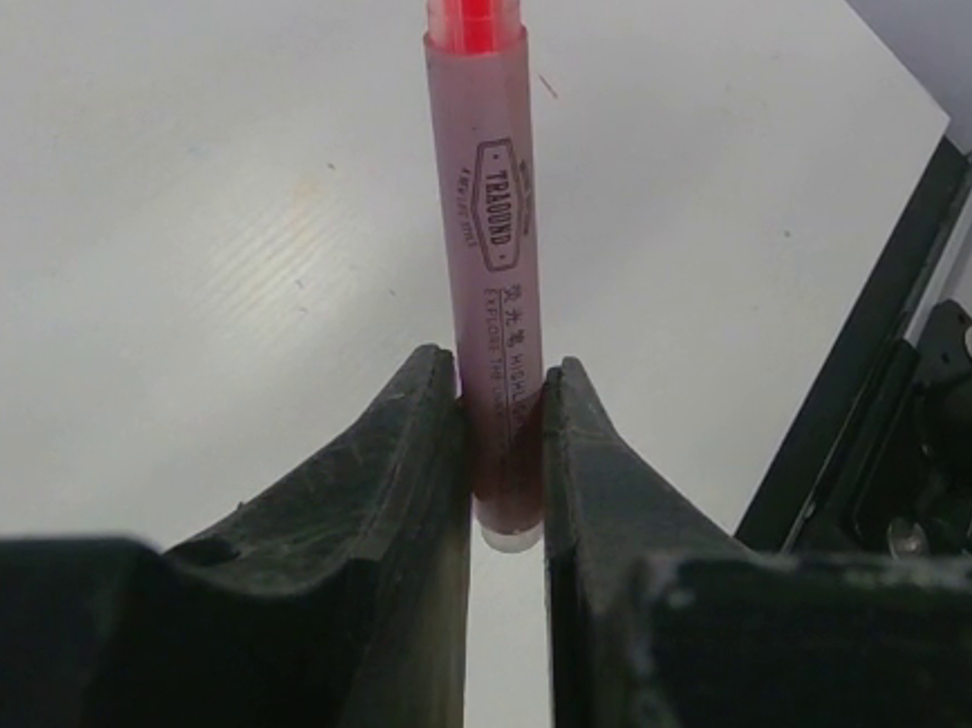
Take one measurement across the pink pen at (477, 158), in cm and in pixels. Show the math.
Real size ≈ 1.0 cm
Endpoints: (438, 162), (531, 154)
Size in pixels = √((531 - 438)² + (162 - 154)²) = 93 px
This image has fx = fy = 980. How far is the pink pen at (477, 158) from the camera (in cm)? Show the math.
Depth = focal length × real size / size in pixels = 980 × 1.0 / 93 = 10.5 cm
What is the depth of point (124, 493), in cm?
31.8
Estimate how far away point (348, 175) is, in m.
0.416
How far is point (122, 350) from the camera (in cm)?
33.7
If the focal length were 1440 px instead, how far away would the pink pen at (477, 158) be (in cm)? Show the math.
Depth = focal length × real size / size in pixels = 1440 × 1.0 / 93 = 15.5 cm
